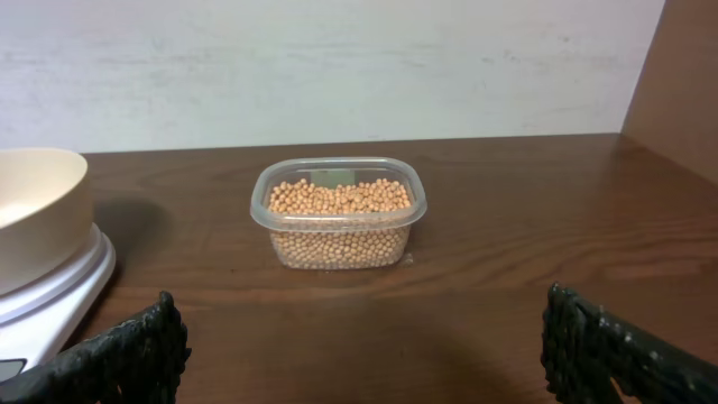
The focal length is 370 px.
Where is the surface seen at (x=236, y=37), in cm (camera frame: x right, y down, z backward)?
(-16.9, -23.0, -51.3)

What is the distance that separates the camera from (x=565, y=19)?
0.55 metres

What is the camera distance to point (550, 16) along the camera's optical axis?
1.800 ft

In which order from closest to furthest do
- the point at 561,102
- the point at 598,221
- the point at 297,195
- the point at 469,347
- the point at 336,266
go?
the point at 469,347 → the point at 336,266 → the point at 297,195 → the point at 598,221 → the point at 561,102

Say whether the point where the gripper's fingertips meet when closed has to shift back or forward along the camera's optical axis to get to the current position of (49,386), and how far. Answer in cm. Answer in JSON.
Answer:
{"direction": "back", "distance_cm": 3.6}

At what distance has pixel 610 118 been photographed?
0.65 m

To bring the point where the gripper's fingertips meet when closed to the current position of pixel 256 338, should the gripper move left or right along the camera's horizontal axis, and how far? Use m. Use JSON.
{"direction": "left", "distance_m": 0.078}

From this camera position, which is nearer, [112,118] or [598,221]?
[598,221]

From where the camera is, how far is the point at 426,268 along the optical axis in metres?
0.35

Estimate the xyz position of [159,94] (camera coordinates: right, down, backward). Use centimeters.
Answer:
(-29.3, -15.8, -54.1)

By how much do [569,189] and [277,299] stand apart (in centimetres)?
40.6

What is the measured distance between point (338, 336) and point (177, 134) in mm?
447

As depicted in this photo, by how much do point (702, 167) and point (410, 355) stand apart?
21.55 inches

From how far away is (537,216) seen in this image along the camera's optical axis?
43.1 cm

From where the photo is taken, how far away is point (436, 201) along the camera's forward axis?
1.514ft

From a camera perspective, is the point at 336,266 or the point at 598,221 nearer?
the point at 336,266

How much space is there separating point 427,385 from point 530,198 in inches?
12.05

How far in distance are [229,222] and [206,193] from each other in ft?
0.28

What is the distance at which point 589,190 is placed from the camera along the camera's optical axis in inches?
19.04

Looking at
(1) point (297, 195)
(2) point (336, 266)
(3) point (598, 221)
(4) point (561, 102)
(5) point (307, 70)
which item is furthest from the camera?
(4) point (561, 102)

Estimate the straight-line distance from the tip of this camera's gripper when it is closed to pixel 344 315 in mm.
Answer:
220

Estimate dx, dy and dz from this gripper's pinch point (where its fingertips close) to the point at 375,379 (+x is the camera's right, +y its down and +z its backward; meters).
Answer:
(0.014, 0.092, -0.161)

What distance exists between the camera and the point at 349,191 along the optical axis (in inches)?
15.12

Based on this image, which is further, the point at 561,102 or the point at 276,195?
the point at 561,102

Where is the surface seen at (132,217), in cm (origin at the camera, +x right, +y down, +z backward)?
(-26.5, 2.0, -43.1)

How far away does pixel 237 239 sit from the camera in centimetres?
39.3

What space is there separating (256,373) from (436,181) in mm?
341
